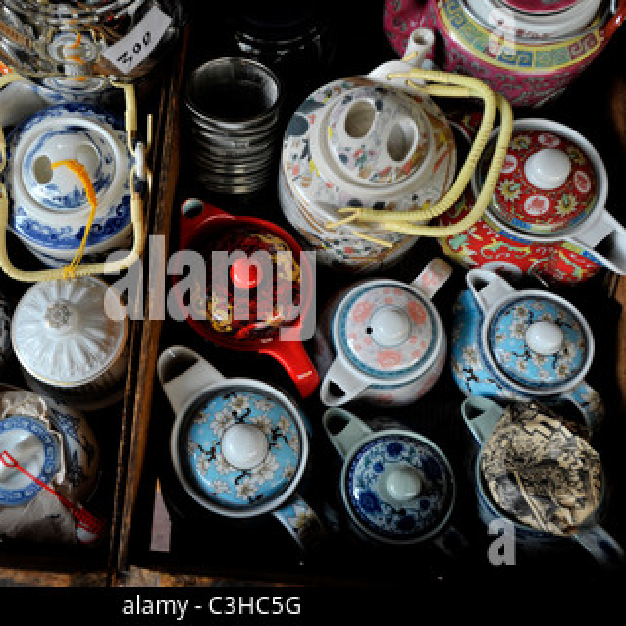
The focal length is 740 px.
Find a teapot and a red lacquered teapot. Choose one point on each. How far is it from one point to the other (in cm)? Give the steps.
Teapot: pixel (379, 159), depth: about 46.8 cm
Red lacquered teapot: pixel (248, 287), depth: about 51.5 cm
Offset across the image: about 11.4 cm
Depth offset = 51.5 - 46.8 = 4.7 cm
Distance = sqrt(offset across the image^2 + depth offset^2) = sqrt(11.4^2 + 4.7^2) = 12.3 cm
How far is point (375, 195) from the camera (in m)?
0.475
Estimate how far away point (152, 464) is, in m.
0.550
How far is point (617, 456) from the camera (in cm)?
53.4
